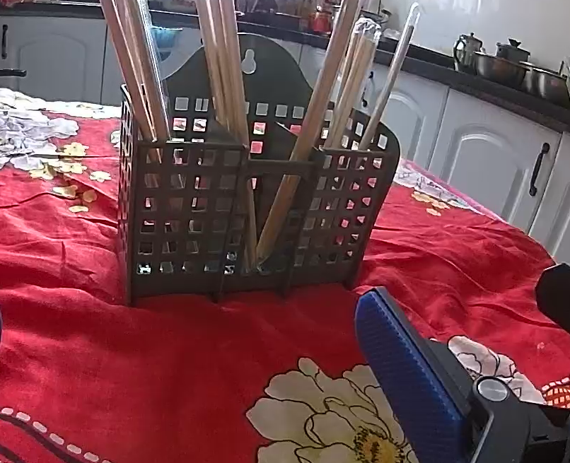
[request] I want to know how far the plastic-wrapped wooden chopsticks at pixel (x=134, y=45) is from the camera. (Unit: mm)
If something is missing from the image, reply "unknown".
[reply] Depth: 183 mm.
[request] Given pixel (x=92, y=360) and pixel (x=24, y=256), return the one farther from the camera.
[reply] Pixel (x=24, y=256) is more distant.
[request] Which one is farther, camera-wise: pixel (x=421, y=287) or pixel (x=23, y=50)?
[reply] Pixel (x=23, y=50), I'd say.
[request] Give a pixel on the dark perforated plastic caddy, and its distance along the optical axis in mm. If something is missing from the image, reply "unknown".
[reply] (x=254, y=211), 270 mm
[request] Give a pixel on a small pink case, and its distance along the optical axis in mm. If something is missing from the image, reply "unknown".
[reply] unknown
